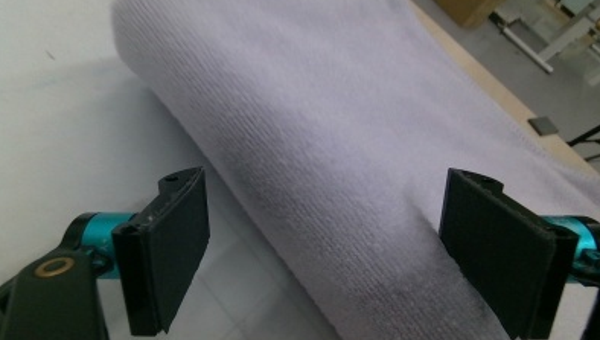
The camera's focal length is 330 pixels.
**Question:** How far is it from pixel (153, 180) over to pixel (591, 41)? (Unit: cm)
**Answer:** I'd say 418.9 centimetres.

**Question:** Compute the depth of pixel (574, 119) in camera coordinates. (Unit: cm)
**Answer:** 224.4 centimetres.

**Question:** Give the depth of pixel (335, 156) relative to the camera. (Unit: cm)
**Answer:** Somewhere near 9.0 centimetres.

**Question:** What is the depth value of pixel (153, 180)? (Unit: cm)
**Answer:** It's about 11.5 centimetres away.

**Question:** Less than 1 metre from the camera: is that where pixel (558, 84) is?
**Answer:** nope

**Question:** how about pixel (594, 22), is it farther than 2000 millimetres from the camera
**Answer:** yep

